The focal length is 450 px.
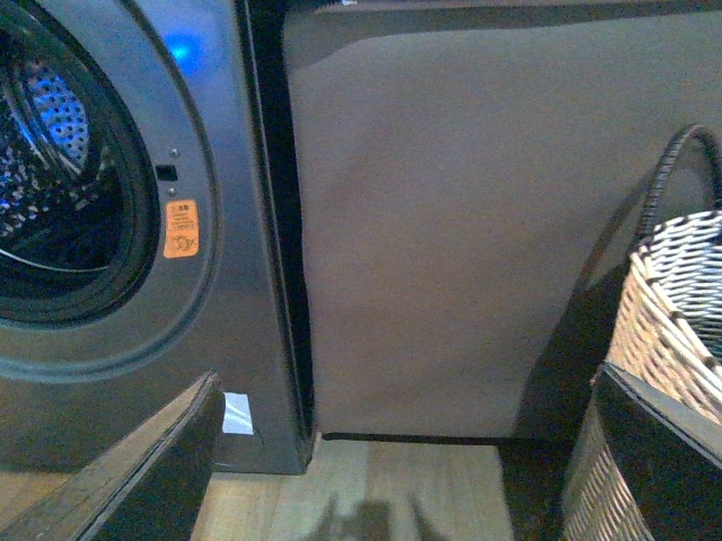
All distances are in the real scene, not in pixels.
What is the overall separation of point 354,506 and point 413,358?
0.250 metres

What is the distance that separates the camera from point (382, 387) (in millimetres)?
497

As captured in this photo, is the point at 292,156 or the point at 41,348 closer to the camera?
the point at 292,156

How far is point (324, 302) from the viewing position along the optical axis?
0.442 metres

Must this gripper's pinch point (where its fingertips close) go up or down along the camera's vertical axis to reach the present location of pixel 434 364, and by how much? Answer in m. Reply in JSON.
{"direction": "down", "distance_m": 0.069}

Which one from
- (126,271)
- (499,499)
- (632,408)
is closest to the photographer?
(632,408)

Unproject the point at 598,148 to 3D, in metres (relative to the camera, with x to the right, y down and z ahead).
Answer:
(0.176, -0.095, 0.331)

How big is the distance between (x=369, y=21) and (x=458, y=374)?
1.098 feet

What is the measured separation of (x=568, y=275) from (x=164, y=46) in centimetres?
36.3

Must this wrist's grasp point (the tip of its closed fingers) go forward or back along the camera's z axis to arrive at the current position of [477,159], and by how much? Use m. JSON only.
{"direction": "forward", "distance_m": 0.242}

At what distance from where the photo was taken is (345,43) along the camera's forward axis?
0.315m

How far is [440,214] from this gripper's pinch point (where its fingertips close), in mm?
282

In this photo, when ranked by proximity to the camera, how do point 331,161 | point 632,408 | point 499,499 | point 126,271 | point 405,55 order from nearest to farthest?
point 632,408 < point 405,55 < point 331,161 < point 126,271 < point 499,499

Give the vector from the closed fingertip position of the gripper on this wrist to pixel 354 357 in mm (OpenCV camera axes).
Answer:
(-15, 64, 374)

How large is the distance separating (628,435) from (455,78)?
28.6 cm

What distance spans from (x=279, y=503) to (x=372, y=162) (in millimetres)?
457

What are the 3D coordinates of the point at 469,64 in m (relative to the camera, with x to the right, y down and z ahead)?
(0.075, -0.147, 0.311)

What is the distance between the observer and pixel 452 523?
1.843ft

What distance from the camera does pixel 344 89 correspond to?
330mm

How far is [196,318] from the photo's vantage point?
440mm

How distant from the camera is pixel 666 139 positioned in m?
0.324

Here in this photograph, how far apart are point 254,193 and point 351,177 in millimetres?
79

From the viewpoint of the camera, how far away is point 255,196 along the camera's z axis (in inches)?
14.36

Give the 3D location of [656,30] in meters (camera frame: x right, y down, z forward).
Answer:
(0.196, -0.163, 0.296)

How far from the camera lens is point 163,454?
74mm

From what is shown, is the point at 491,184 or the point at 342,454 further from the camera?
the point at 342,454

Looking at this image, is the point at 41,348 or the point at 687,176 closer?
the point at 687,176
